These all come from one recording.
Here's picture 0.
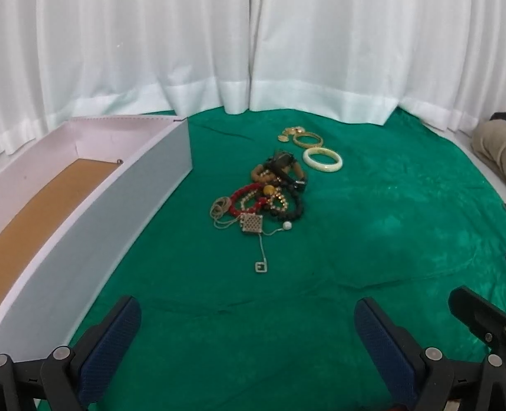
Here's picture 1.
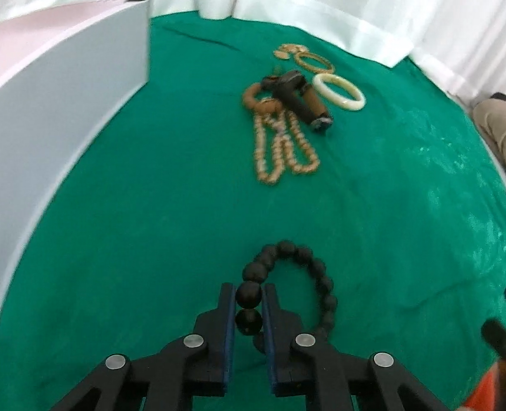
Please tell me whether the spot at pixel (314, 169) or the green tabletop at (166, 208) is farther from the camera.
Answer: the spot at pixel (314, 169)
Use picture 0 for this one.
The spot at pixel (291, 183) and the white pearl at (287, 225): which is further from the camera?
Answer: the spot at pixel (291, 183)
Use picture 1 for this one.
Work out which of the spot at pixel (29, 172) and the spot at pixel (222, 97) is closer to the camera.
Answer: the spot at pixel (29, 172)
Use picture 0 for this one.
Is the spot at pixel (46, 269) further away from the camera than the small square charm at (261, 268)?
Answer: no
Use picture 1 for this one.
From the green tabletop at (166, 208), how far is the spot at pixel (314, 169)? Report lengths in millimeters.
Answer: 125 millimetres
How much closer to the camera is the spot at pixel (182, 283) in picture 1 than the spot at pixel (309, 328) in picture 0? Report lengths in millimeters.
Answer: 90 millimetres
